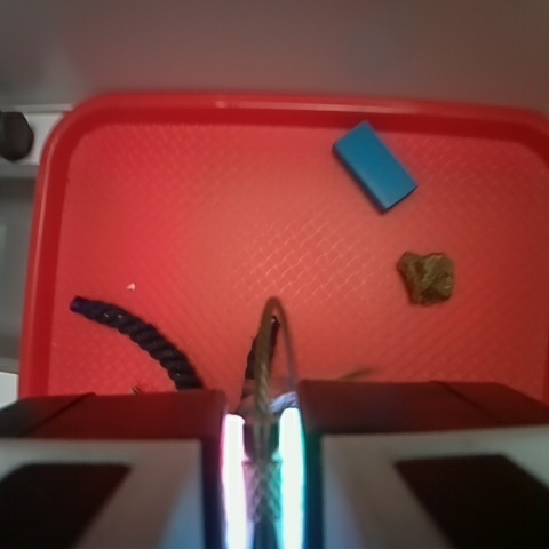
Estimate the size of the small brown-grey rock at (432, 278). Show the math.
Real span ≈ 3.1 cm
Endpoints: (404, 278), (453, 278)
Apparent span = 453 - 404 = 49 px
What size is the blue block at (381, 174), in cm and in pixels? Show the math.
Real span ≈ 6.0 cm
Endpoints: (348, 133), (400, 199)
Apparent span = √((400 - 348)² + (199 - 133)²) = 84 px
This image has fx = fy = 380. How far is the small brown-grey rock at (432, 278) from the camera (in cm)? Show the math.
Distance = focal length · real span / apparent span = 380 · 3.1 / 49 = 24.0 cm
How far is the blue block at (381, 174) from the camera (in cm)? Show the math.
Distance = focal length · real span / apparent span = 380 · 6.0 / 84 = 27.1 cm
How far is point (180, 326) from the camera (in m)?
0.287
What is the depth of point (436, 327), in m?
0.267
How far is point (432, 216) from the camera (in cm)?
27.0
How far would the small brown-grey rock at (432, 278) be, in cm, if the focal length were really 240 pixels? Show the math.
Distance = focal length · real span / apparent span = 240 · 3.1 / 49 = 15.2 cm
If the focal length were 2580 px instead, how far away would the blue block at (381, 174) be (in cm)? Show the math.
Distance = focal length · real span / apparent span = 2580 · 6.0 / 84 = 184.3 cm
